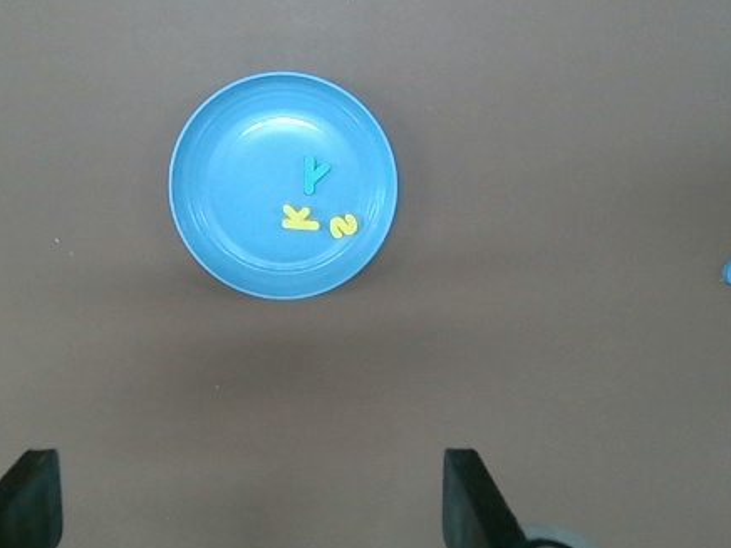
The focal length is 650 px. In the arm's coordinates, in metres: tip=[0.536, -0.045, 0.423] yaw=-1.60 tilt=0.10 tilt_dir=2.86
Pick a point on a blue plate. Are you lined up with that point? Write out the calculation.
Blue plate: at (284, 176)
Where the gripper would land: (295, 202)
Error right in the image ≈ -0.009 m
Error up in the image ≈ 0.023 m
Image right, in the arm's axes = (cos(yaw), sin(yaw)) = (cos(-1.60), sin(-1.60)) = (-0.029, -1.000)
Image up, in the arm's axes = (-sin(yaw), cos(yaw)) = (1.000, -0.029)
Move = error right × image right + error up × image up = -0.009 × (-0.029, -1.000) + 0.023 × (1.000, -0.029) = (0.023, 0.008) m
New position = tip + move = (0.536, -0.045) + (0.023, 0.008) = (0.559, -0.037) m
Length of the move = √(0.023² + 0.008²) = 0.024 m
Lined up (within 0.02 m)? 0.024 ≥ 0.02, so no
